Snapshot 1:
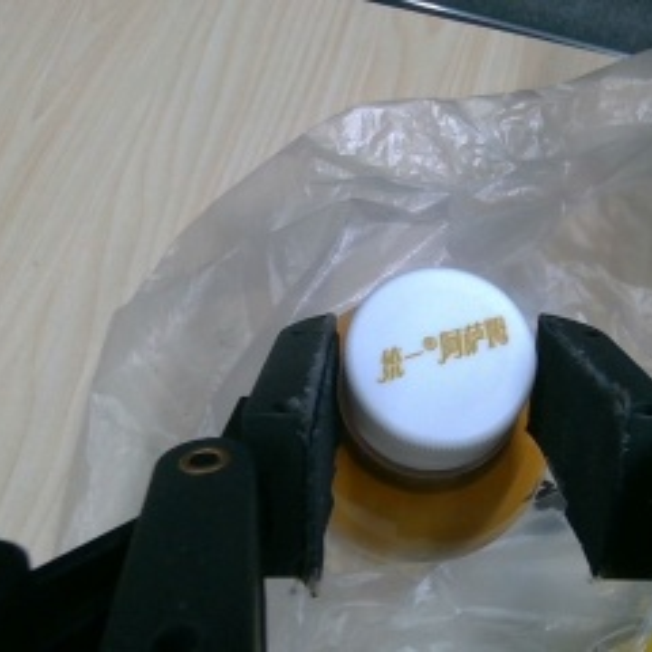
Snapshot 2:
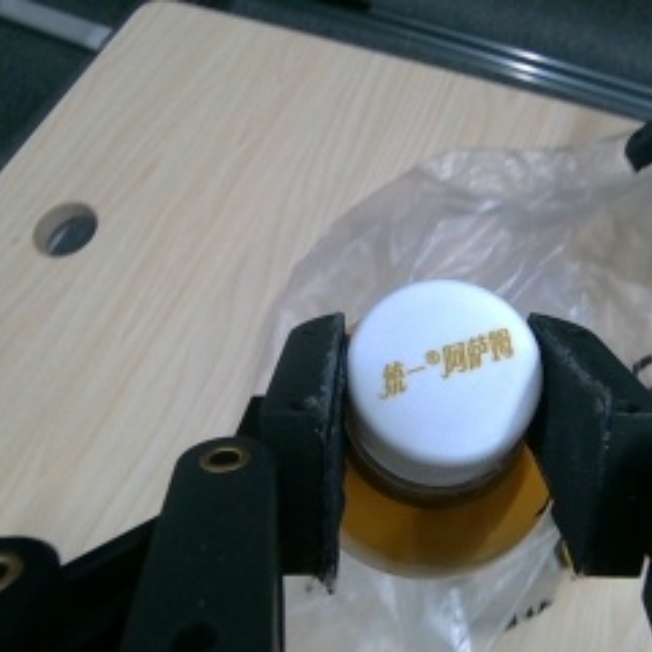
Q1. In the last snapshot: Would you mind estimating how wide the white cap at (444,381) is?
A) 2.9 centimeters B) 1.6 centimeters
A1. A

